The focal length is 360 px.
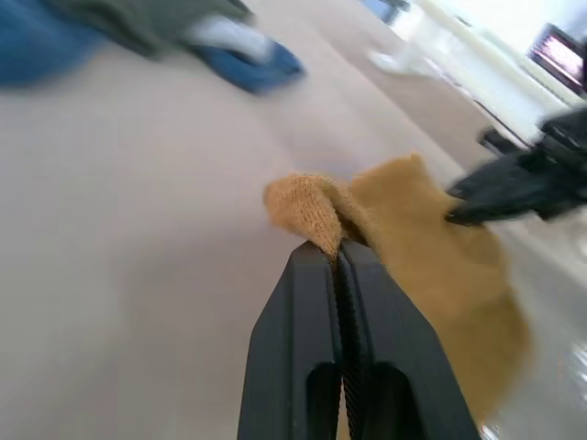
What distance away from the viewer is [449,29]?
1.245 feet

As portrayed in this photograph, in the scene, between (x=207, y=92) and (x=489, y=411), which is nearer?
(x=489, y=411)

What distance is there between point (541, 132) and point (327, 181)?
211 mm

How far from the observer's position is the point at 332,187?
10.3 centimetres

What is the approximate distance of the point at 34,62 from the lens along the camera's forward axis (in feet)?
0.552

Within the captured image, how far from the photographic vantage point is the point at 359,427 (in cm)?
6.6

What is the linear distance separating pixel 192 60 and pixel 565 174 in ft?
0.886

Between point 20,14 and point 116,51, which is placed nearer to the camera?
point 20,14

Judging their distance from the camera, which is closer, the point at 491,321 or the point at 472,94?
the point at 491,321

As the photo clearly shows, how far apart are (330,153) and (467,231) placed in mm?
111

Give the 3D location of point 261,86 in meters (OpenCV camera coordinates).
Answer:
(-0.023, -0.105, 0.276)

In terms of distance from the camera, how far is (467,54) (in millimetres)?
376

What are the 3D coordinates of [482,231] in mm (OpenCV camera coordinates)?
(137, 6, 258)

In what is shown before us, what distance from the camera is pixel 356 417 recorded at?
0.065 meters

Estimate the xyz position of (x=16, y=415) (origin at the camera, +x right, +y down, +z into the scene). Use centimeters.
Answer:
(-7.5, 5.3, 9.8)

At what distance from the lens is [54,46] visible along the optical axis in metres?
0.177

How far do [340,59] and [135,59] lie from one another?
0.272 m

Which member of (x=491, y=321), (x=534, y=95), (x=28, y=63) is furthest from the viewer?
(x=534, y=95)

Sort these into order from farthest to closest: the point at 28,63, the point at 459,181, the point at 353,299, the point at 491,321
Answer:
the point at 459,181, the point at 491,321, the point at 28,63, the point at 353,299

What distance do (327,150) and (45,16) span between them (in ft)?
0.609

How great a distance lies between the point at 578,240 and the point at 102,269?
46.4cm

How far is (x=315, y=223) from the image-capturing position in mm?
90

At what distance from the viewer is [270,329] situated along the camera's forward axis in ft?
0.212
